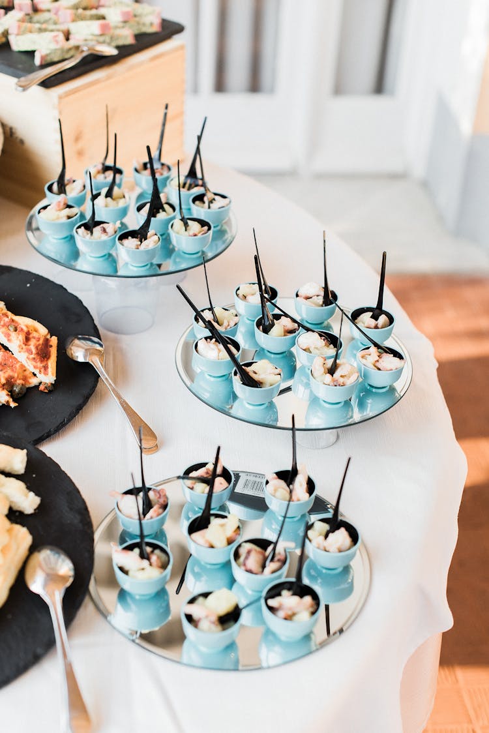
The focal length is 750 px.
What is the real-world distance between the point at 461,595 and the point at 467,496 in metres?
0.32

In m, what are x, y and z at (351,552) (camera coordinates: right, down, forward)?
(0.11, 0.20, 0.80)

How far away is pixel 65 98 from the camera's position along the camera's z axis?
1.36m

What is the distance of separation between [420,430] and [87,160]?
2.83 ft

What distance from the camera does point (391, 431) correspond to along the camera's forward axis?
105cm

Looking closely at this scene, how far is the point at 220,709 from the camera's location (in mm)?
710

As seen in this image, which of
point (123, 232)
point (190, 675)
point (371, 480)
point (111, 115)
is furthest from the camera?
point (111, 115)

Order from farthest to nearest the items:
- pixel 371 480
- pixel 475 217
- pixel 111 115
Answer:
pixel 475 217, pixel 111 115, pixel 371 480

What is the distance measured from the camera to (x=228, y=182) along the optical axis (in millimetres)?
1688

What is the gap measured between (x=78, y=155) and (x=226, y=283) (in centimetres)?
40

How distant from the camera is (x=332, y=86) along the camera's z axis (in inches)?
133

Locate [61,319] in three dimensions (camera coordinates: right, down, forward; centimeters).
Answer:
(-29, -7, 118)

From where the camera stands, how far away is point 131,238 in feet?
3.90

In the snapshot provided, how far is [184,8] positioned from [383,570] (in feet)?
9.26

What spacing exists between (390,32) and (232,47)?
704mm

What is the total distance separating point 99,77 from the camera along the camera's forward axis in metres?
1.42

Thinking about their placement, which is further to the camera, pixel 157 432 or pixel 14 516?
pixel 157 432

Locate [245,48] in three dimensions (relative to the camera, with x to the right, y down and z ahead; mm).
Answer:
(4, -1373, 3234)

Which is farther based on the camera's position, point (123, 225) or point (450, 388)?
point (450, 388)

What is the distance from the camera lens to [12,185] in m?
1.54

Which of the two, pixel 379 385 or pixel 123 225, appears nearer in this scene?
pixel 379 385

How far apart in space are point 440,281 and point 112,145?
1.66 meters

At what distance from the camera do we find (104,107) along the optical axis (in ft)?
4.78
